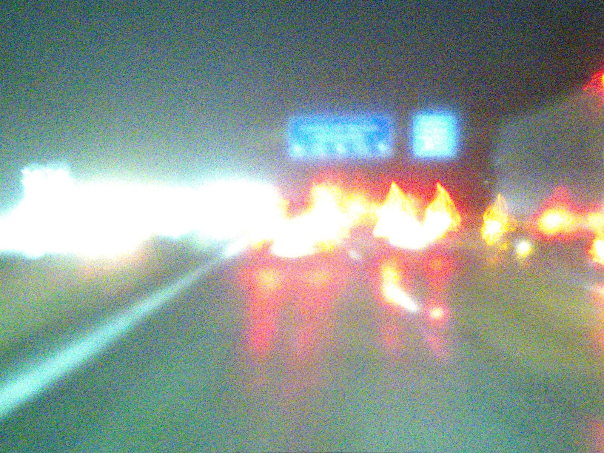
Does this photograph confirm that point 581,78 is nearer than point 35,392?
No

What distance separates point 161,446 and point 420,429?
183 centimetres

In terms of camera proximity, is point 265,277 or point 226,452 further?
point 265,277

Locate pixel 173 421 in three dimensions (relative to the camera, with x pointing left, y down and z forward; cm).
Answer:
(91, 138, 924)

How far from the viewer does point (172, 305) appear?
66.3 ft

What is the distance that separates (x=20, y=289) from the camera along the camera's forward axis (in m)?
15.1

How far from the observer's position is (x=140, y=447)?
8267 millimetres

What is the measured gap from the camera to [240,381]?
11.3 m

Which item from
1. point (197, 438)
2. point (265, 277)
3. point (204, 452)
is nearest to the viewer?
point (204, 452)

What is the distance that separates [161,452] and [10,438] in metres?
1.17

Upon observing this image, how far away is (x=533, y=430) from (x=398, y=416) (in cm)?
103

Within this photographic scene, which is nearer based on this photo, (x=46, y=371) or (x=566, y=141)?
(x=46, y=371)

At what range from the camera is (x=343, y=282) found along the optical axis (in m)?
29.9

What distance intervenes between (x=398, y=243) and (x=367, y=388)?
2888cm

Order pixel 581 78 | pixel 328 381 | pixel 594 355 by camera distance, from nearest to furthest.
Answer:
pixel 328 381 → pixel 594 355 → pixel 581 78

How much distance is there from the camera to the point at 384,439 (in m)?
8.55

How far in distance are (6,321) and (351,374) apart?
4.66 meters

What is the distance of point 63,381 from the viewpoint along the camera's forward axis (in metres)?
11.4

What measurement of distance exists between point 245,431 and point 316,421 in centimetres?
57

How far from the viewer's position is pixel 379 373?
1200 centimetres

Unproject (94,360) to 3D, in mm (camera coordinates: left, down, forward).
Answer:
(2049, 1312, 12784)

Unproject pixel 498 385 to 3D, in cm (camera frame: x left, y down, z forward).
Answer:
(-168, 135, 1103)

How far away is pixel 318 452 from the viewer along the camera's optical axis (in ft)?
26.3
